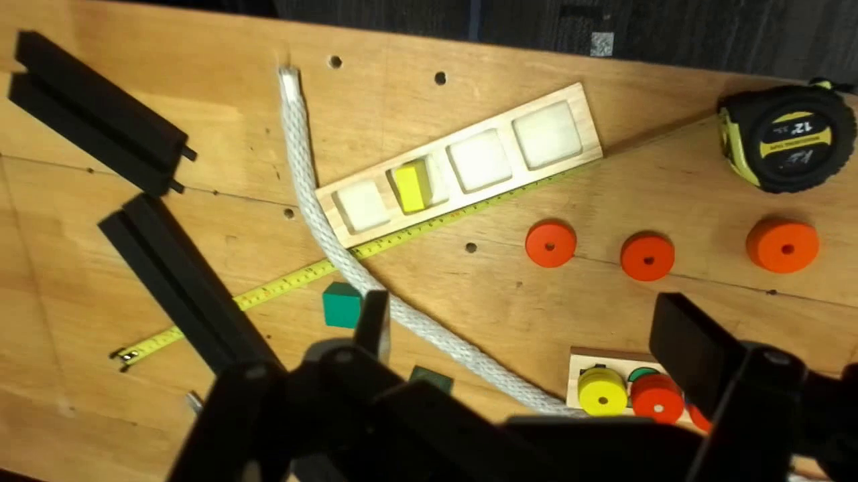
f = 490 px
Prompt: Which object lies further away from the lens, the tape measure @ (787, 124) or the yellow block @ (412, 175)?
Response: The yellow block is the more distant one.

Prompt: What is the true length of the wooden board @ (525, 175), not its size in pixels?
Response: Roughly 8.5 in at its longest.

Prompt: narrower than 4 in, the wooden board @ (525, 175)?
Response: yes

